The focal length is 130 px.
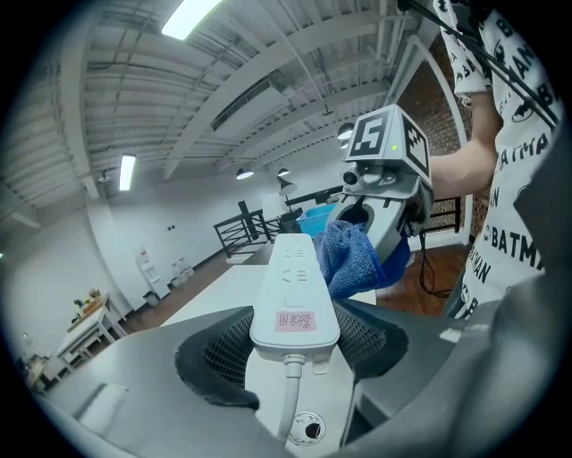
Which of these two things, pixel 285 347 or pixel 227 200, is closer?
pixel 285 347

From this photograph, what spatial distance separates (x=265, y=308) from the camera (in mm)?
98

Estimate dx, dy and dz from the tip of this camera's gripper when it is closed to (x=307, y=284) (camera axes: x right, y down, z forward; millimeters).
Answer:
(8, -6, 6)

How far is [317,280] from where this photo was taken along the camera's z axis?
0.120 metres

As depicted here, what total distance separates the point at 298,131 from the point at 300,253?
498.1 centimetres

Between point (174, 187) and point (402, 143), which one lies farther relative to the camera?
point (174, 187)

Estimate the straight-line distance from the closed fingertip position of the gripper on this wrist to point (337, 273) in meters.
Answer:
0.039

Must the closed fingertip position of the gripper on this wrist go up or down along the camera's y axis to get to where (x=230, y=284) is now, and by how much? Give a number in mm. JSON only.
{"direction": "down", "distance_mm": 220}

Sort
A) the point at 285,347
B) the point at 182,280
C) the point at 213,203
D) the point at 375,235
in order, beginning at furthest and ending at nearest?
the point at 213,203, the point at 182,280, the point at 375,235, the point at 285,347

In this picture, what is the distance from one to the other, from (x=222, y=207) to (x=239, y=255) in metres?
2.227

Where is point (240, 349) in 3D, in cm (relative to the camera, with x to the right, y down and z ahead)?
(-3.5, 8.5, 7.5)

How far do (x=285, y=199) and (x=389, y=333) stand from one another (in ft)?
3.312

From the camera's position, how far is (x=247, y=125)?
7.253 ft

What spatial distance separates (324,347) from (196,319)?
0.084m

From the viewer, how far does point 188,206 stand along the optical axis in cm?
326.3

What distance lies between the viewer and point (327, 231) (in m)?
0.124

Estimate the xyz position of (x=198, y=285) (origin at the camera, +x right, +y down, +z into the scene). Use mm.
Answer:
(-1851, 1121, 2345)

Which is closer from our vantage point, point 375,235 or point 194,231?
point 375,235

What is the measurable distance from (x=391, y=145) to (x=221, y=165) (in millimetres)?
5003

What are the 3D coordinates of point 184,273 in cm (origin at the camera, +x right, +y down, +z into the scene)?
(-263.8, 106.4, 281.2)

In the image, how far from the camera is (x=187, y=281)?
269.4 centimetres

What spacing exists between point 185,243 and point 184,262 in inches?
20.09

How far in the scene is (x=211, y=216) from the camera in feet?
12.483

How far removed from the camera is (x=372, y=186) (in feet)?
0.424

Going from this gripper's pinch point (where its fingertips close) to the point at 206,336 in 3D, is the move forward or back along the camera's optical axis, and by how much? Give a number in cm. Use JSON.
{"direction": "back", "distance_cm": 5.6}

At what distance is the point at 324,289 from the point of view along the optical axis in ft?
0.361

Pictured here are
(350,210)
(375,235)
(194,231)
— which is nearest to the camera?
(375,235)
